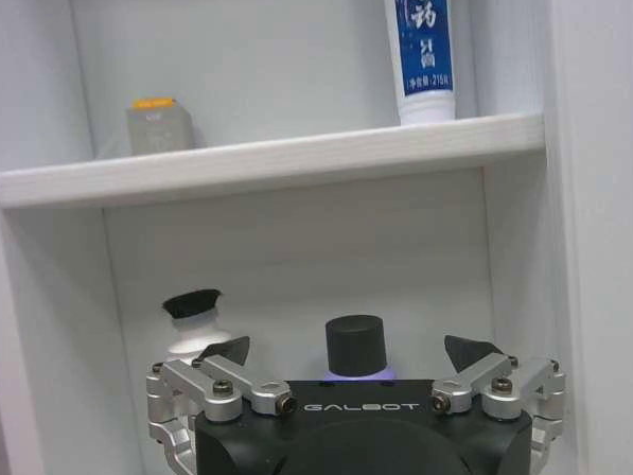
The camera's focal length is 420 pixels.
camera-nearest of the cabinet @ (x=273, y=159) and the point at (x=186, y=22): The cabinet @ (x=273, y=159).
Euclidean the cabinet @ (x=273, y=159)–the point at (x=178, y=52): 14 centimeters.
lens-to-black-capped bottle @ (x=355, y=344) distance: 22 centimeters.
